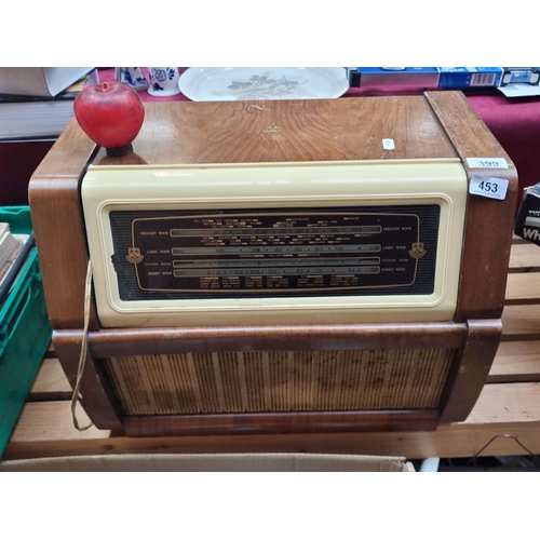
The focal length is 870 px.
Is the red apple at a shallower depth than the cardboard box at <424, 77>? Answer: Yep
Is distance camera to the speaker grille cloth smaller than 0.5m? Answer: Nope
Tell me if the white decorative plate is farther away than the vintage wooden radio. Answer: Yep
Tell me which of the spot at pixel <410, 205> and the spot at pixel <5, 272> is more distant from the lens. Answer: The spot at pixel <5, 272>
